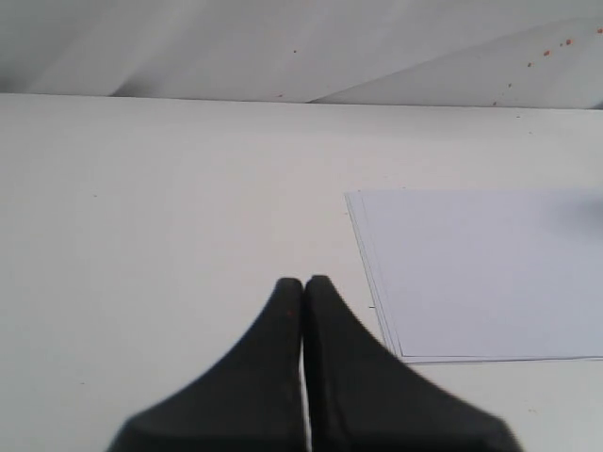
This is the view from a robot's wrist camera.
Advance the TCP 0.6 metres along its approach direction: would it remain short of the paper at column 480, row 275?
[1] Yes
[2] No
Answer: 2
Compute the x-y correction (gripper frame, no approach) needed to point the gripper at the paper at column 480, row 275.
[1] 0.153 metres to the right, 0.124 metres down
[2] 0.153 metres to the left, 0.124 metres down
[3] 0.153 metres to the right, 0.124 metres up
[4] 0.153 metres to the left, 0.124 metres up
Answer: 1
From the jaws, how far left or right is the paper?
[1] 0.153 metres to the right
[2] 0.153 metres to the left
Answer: 1
